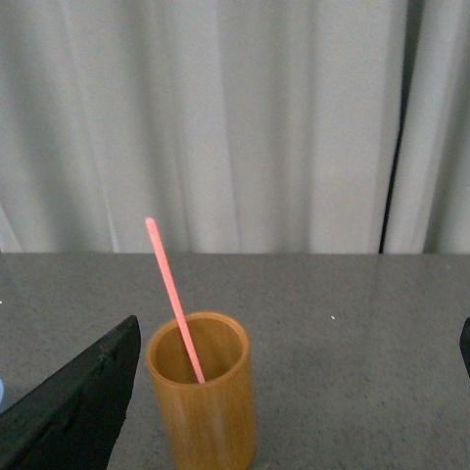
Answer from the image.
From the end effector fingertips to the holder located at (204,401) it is 0.188 m.
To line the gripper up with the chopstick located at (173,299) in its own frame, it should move 0.077 m left and 0.125 m down.
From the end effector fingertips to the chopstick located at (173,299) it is 0.222 m.
